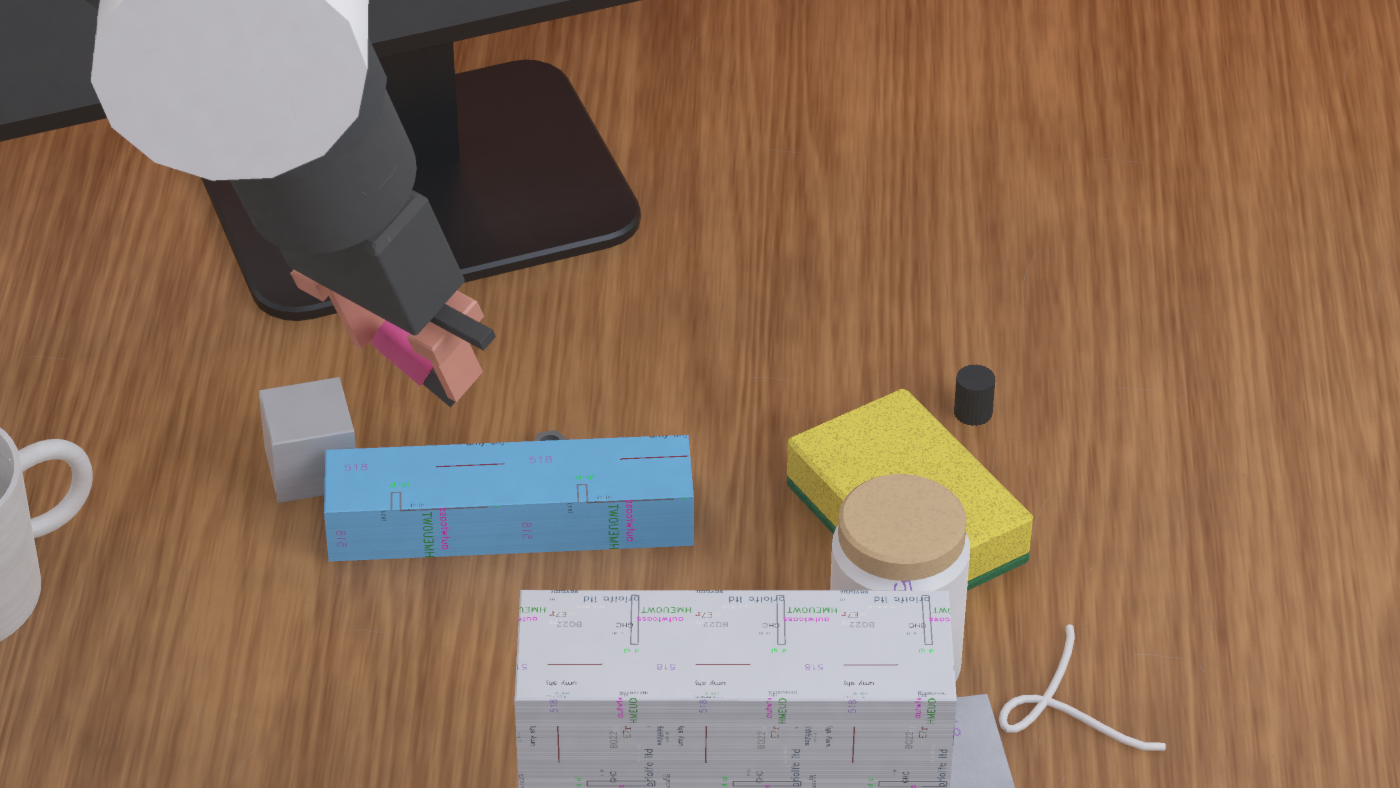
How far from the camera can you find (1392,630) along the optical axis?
1736mm

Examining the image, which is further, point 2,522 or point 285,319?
point 285,319

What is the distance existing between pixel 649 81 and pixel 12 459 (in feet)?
1.65

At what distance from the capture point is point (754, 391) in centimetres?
186.2

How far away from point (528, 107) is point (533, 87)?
0.02 metres

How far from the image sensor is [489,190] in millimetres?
1967

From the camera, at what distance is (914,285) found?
1924 mm

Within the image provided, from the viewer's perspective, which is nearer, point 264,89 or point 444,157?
point 264,89

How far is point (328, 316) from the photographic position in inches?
74.97

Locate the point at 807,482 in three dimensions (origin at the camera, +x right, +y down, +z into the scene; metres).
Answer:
(0.054, 0.045, 1.786)

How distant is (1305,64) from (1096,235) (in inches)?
8.09

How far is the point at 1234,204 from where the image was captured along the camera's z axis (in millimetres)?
1976

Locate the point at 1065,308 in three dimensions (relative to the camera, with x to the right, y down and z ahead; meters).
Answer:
(0.197, -0.046, 1.911)

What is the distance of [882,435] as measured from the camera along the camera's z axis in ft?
5.87

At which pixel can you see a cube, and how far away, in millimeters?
(303, 434), 1776 millimeters

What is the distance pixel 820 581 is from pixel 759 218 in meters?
0.28

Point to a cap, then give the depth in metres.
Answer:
(974,395), 1.828 metres

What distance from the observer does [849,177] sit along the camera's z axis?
1992 millimetres

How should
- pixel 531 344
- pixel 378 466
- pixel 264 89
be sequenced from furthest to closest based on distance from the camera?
pixel 531 344
pixel 378 466
pixel 264 89
